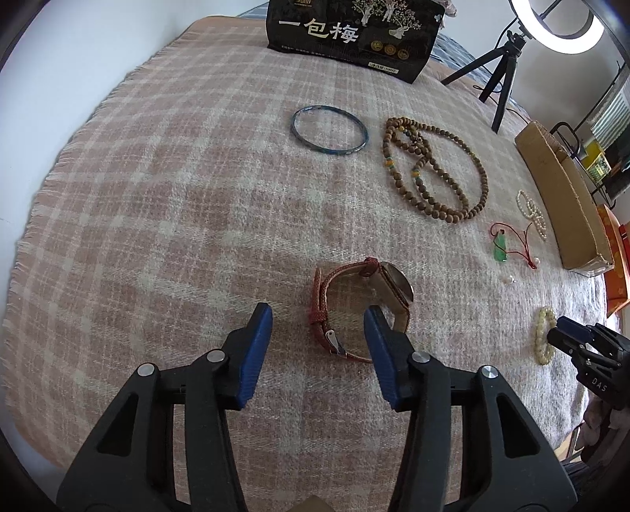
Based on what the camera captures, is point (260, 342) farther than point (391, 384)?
Yes

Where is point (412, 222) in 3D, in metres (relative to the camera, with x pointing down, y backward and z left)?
(-0.019, -0.169, -0.071)

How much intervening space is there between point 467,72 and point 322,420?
52.9 centimetres

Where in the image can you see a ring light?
(567, 23)

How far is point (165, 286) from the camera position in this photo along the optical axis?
0.122 meters

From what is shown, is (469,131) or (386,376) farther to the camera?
(469,131)

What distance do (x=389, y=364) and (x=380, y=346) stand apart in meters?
0.012

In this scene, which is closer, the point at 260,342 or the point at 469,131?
the point at 260,342

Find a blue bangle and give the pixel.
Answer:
(330, 129)

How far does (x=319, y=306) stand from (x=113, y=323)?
12.7cm

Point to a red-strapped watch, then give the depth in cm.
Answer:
(360,303), 14.0 cm

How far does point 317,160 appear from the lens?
0.176 meters

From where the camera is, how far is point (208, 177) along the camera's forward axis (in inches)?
6.09

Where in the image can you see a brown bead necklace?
[435, 169]

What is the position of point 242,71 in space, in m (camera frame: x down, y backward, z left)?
(-0.207, -0.220, 0.086)

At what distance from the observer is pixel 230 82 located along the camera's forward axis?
8.14 inches

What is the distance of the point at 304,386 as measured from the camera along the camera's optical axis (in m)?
0.116

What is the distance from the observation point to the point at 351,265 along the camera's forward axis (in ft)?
0.427

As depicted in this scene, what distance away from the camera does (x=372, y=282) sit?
0.464ft

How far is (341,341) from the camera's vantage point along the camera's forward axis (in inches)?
5.11

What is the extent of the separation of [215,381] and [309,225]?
109mm
